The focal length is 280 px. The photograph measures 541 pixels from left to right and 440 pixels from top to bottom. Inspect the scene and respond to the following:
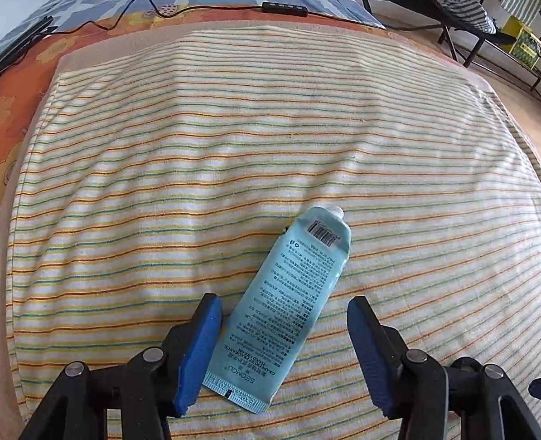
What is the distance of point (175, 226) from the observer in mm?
139

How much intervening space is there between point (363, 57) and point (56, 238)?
12.33 inches

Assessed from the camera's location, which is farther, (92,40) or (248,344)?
(92,40)

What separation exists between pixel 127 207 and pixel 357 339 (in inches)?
5.19

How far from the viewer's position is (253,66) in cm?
21.1

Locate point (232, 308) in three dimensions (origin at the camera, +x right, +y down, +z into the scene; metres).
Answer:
(-0.018, 0.041, 0.125)

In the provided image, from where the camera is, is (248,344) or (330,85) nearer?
(248,344)

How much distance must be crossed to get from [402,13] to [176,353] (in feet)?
6.433

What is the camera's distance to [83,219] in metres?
0.134

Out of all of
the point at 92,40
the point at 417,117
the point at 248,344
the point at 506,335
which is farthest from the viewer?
the point at 92,40

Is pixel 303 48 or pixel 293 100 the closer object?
pixel 293 100

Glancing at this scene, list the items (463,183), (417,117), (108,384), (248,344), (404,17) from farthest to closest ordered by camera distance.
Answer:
(404,17), (417,117), (463,183), (248,344), (108,384)

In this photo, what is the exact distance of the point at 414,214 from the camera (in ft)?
0.549

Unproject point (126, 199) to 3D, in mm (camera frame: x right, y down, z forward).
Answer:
(-81, -12, 142)

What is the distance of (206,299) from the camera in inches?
4.24

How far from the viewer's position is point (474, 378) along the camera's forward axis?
5.7cm

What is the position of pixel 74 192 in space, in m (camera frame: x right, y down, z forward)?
(-0.119, -0.018, 0.139)

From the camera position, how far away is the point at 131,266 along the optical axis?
12.6cm

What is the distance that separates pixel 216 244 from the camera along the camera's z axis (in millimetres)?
139

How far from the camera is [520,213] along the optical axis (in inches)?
7.77

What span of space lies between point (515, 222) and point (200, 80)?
0.999 feet

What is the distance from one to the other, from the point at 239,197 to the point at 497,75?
7.575 feet

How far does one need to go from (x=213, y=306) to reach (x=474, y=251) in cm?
18.1
